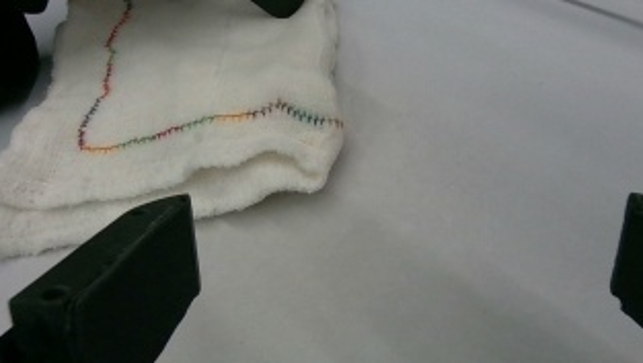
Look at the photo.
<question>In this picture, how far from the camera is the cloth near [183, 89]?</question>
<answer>19.9 cm</answer>
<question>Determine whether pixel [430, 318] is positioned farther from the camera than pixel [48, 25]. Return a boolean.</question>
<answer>False</answer>
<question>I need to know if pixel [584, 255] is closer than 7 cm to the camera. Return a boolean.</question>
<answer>False</answer>
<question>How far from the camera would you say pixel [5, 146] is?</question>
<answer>22.9 cm</answer>
